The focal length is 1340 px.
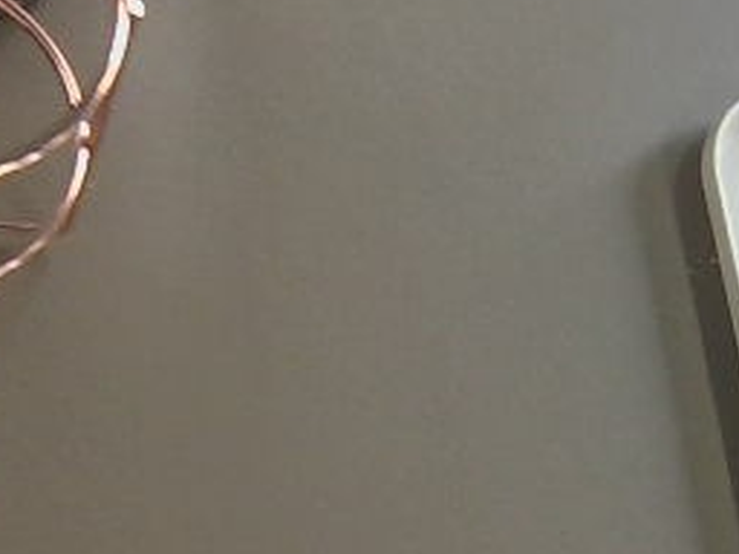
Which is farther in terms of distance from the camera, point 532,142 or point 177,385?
point 532,142

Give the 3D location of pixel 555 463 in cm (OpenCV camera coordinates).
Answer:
(5.6, 5.6, 39.8)

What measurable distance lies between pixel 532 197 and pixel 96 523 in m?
0.172

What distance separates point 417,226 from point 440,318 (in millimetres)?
30

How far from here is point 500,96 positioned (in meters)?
0.438

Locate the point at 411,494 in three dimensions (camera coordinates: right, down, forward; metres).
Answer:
(0.012, 0.062, 0.379)

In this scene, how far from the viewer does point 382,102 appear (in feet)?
1.387

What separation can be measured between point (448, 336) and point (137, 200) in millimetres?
99

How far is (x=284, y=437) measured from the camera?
1.222 feet

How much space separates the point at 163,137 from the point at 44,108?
1.32 inches

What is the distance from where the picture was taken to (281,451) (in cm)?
37.1

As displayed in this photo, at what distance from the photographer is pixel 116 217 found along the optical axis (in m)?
0.380

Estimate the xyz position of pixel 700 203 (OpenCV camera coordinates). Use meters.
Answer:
(0.112, -0.025, 0.451)

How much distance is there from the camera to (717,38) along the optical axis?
0.479 meters

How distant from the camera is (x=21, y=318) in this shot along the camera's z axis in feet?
1.182

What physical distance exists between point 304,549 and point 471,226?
116 mm

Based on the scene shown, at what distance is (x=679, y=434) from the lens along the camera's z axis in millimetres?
415

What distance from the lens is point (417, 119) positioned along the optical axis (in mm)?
425

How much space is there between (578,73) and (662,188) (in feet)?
0.158

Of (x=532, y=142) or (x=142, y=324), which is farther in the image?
(x=532, y=142)
